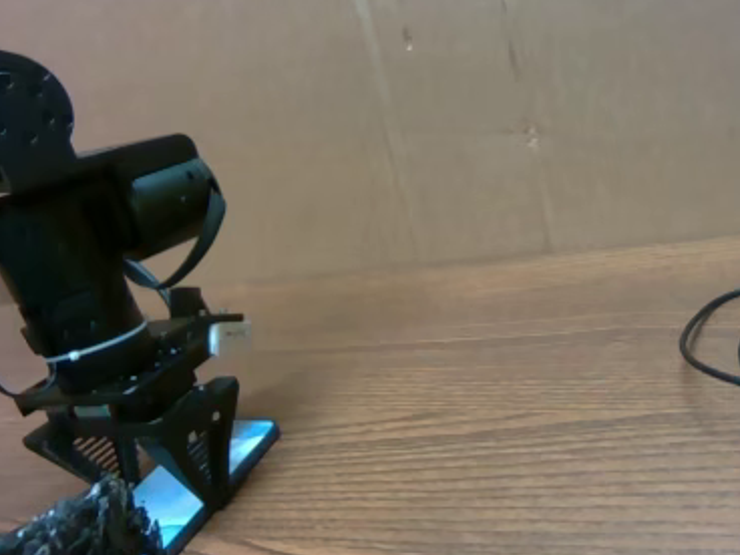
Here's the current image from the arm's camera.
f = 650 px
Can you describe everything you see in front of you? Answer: A black robot arm with a gripper comes in from the left, with its jaws at a flat, dark-edged object that has a bright bluish top. Beneath it is a brown surface with a visible grain, and a plain tan backdrop stands behind. A loop of black cable shows at the right edge, and something dark and rough-textured sits in the bottom left corner.
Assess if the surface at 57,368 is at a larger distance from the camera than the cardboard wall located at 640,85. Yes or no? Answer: no
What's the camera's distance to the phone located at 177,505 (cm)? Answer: 43.1 centimeters.
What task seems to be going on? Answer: Gripping or handling a flat, phone-like object
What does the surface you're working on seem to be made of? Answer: Wood, or a wood-grain laminate
